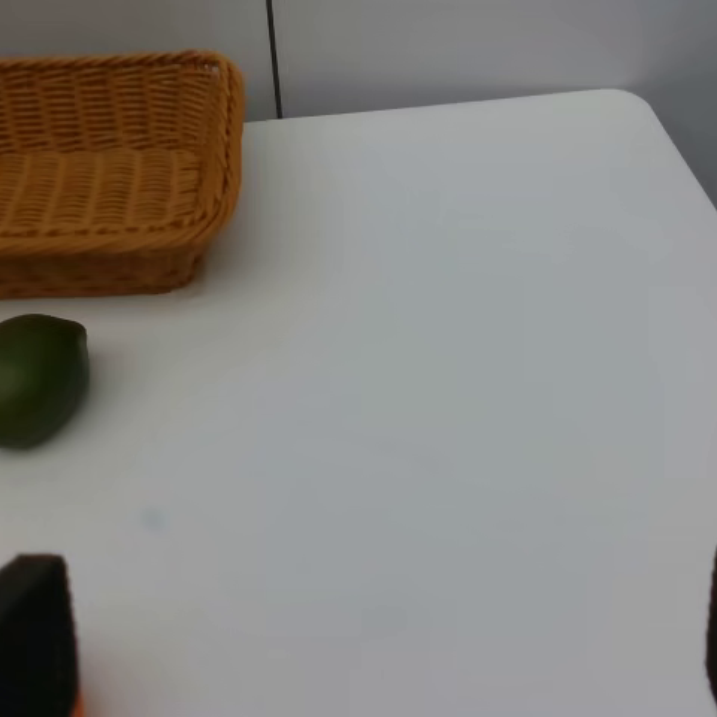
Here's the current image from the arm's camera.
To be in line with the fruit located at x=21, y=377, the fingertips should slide 16.9 centimeters to the left.
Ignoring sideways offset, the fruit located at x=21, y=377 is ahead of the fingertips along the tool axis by 31.0 centimeters.
